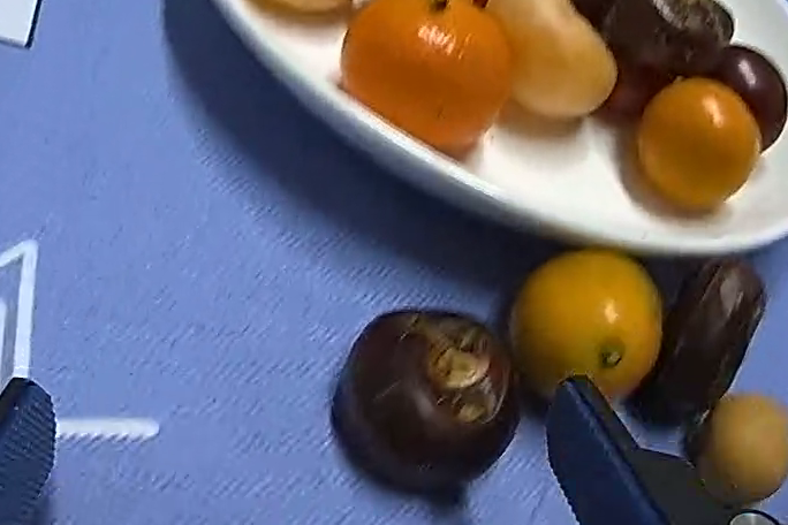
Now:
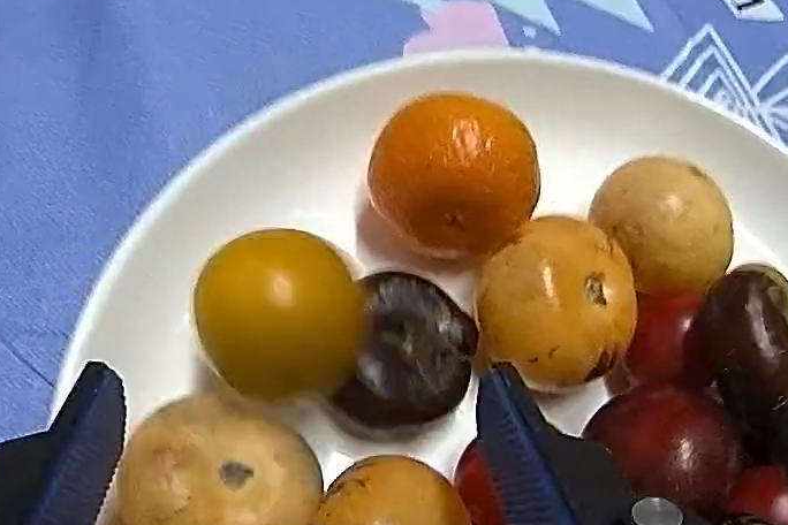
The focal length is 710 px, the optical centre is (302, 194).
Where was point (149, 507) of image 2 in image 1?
out of view
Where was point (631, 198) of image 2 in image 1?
out of view
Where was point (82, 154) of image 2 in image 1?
out of view
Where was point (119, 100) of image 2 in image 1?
out of view
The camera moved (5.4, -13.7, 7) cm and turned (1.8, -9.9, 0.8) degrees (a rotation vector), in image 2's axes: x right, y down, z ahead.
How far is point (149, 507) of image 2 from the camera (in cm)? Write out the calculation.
Match in image 1: out of view, so can't triangulate
Depth ≈ 13.2 cm
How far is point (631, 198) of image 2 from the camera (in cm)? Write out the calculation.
Match in image 1: out of view, so can't triangulate
Depth ≈ 18.1 cm
